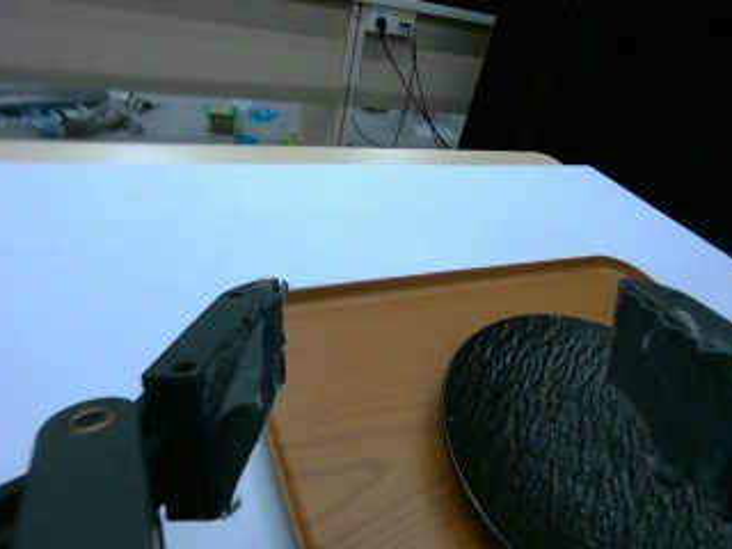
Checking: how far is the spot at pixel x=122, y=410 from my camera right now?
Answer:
6.7 cm
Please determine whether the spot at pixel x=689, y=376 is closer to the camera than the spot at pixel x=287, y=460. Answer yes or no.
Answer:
Yes
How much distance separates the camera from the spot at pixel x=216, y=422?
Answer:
7.2 cm
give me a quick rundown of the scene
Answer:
A black two-finger gripper is open over a white tabletop, with a brown wood-grain tray holding a round, black, textured plate. Behind the table there's a beige partition with an outlet and hanging cables, plus some clutter off to the left. The upper right is mostly black.
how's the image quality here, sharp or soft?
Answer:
It's a bit soft and low-res, with the background and gripper edges somewhat blurry.
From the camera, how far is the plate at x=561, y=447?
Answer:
28.2 cm
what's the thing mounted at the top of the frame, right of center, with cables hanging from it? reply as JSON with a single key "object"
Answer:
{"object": "power outlet"}
